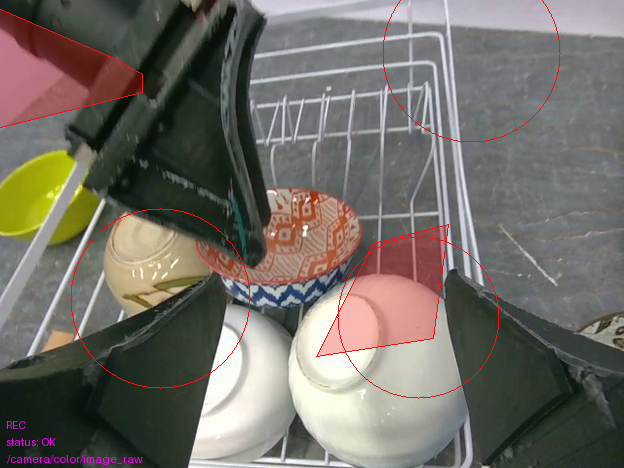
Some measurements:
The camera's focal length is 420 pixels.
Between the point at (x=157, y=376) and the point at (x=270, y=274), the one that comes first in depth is the point at (x=157, y=376).
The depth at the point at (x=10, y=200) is 47.1 centimeters.
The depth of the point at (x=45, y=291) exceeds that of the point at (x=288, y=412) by 16.6 centimeters.
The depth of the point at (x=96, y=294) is 41.5 centimeters.
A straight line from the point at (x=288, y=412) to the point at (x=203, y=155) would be 17.7 centimeters long.
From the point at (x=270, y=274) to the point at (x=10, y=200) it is 33.6 centimeters.
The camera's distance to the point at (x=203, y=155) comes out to 19.1 centimeters.
